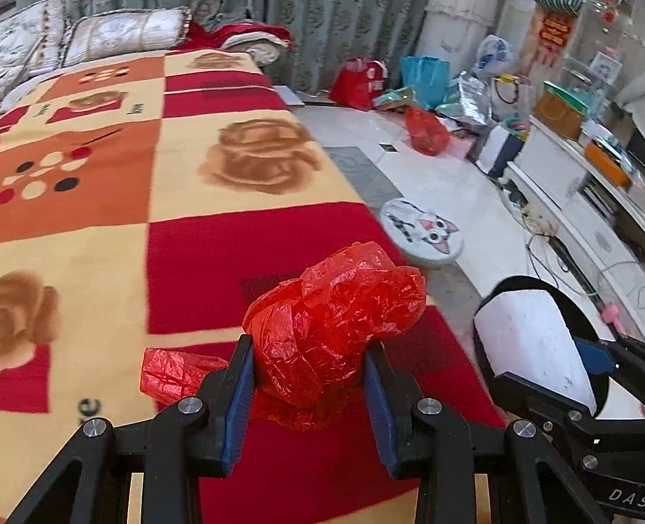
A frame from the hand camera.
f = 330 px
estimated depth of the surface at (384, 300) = 4.3 inches
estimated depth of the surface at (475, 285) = 40.8 inches
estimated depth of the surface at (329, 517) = 5.7 inches
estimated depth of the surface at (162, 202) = 11.7 inches
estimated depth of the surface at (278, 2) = 59.5 inches
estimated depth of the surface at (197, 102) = 19.3 inches
